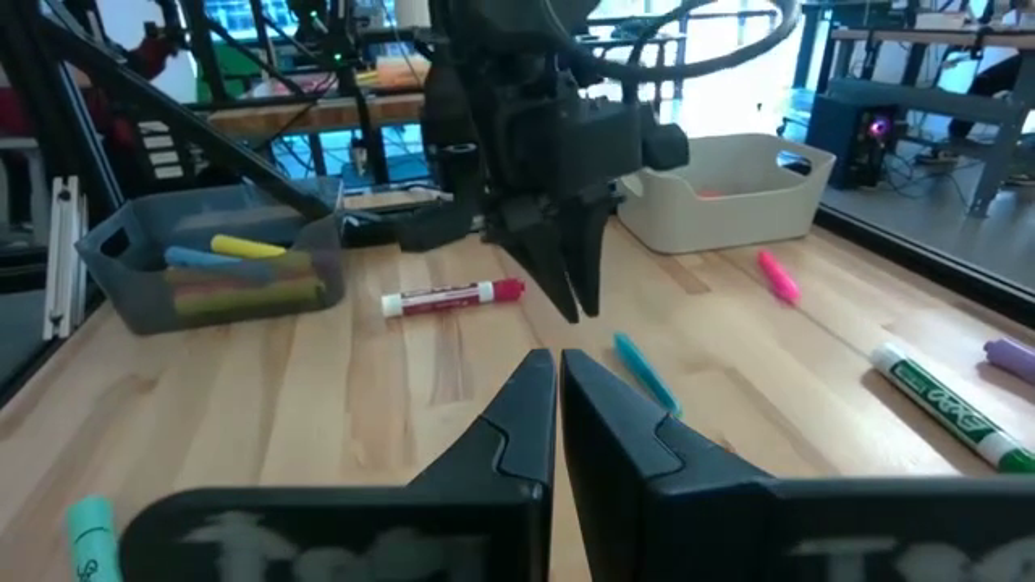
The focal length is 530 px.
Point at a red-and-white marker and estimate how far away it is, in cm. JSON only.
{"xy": [453, 298], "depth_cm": 44.1}
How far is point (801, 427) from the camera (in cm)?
30.9
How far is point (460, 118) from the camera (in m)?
0.543
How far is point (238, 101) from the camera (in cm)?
148.9
